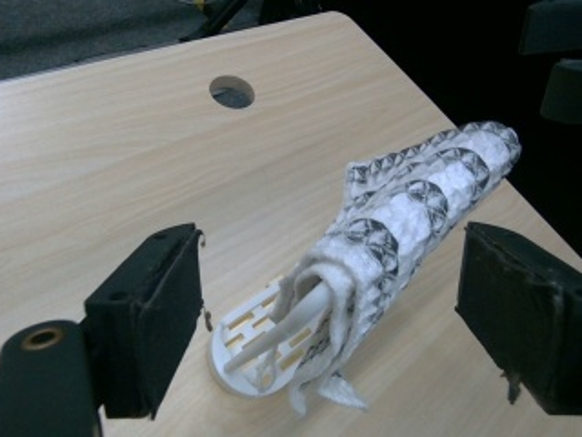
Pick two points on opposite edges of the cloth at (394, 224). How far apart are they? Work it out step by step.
Actual size ≈ 16.2 cm
Edges: (289, 397), (452, 130)
Size in the image = √((452 − 289)² + (397 − 130)²) = 313 px
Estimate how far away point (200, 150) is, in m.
0.380
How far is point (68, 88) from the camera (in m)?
0.368
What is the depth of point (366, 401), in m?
0.313
